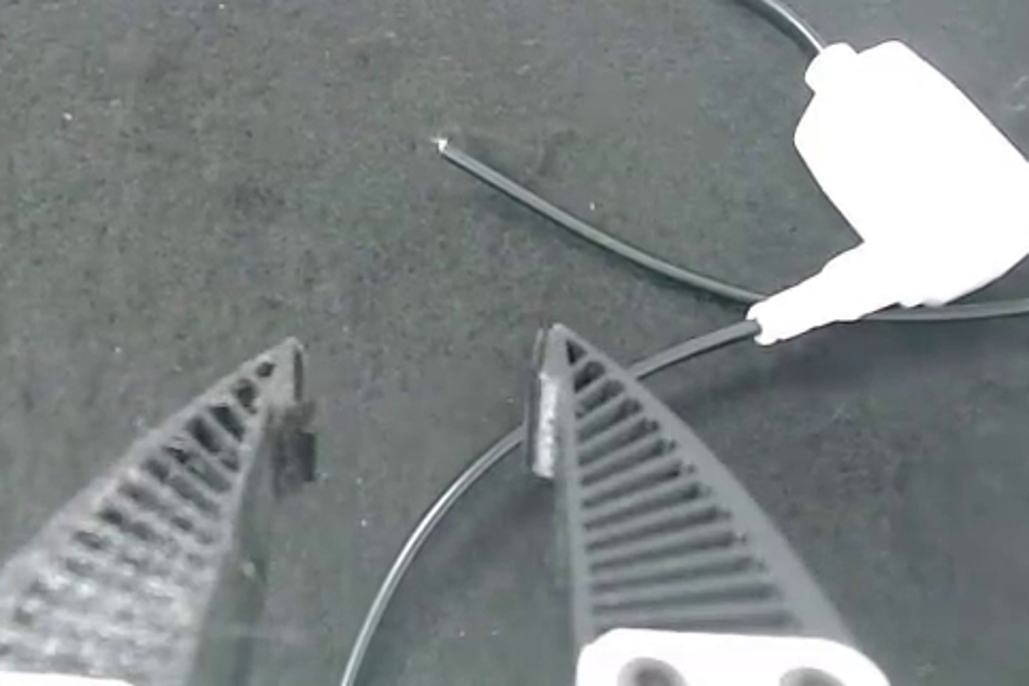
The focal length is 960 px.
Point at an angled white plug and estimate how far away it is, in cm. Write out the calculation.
Position in the image: (915, 165)
Edges: (860, 51), (919, 304)
Size in pixels = √((919 - 860)² + (304 - 51)²) = 260 px
Physical size ≈ 5.5 cm
Depth = focal length × physical size / size in pixels = 960 × 5.5 / 260 = 20.3 cm
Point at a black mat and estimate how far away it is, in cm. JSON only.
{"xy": [52, 5], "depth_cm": 24.8}
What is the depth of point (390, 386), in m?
0.19
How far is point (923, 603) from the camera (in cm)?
17.0
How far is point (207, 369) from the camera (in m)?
0.20
